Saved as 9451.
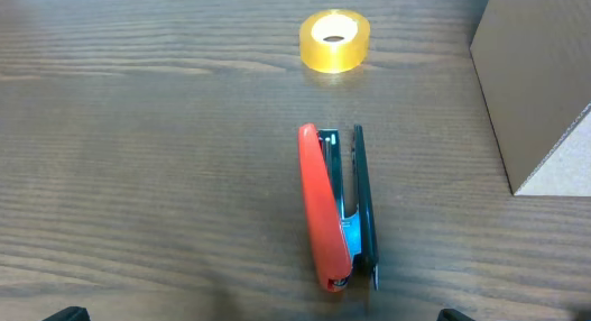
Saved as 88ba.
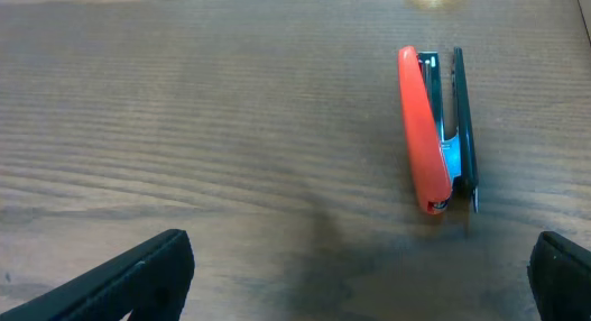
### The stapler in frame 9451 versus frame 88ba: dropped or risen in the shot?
dropped

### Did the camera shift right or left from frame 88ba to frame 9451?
right

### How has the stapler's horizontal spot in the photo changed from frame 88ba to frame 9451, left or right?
left

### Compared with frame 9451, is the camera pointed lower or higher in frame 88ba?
lower

